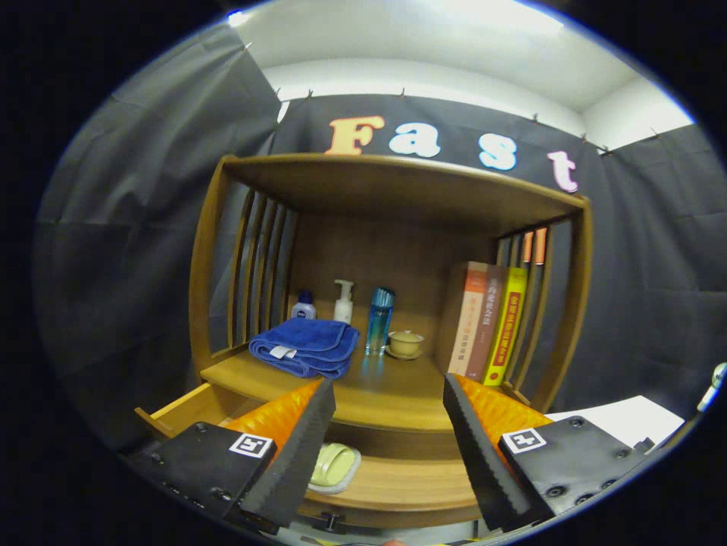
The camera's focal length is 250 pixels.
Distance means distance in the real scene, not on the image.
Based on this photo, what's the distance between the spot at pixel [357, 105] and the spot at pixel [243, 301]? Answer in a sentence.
The distance of the spot at pixel [357, 105] from the spot at pixel [243, 301] is about 132.5 cm.
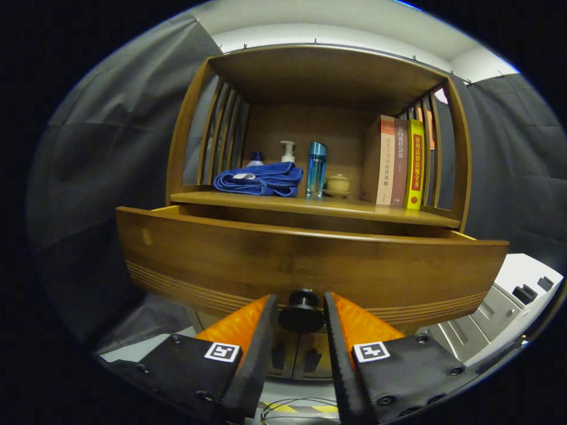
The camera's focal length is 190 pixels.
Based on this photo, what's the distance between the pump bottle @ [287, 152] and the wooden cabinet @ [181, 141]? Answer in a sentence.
The distance of the pump bottle @ [287, 152] from the wooden cabinet @ [181, 141] is about 37.6 cm.
